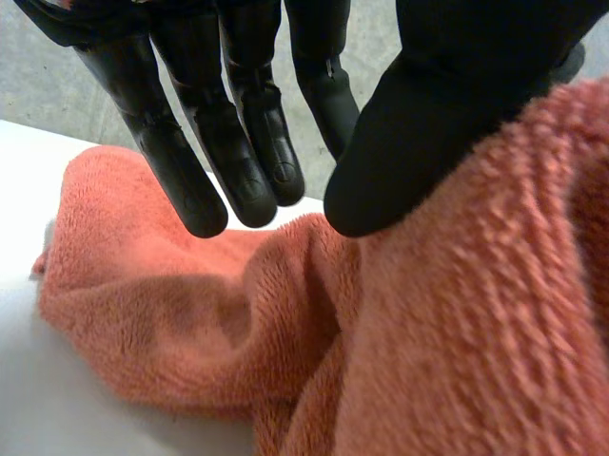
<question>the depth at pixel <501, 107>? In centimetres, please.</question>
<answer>6.8 cm</answer>
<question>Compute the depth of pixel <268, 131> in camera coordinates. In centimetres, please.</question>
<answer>13.9 cm</answer>
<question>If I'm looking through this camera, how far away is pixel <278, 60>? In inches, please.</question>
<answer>26.8 in</answer>
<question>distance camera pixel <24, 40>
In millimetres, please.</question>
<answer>504 mm</answer>
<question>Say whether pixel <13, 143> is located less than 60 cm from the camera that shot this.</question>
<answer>yep</answer>
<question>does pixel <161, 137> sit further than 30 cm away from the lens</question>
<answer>nope</answer>
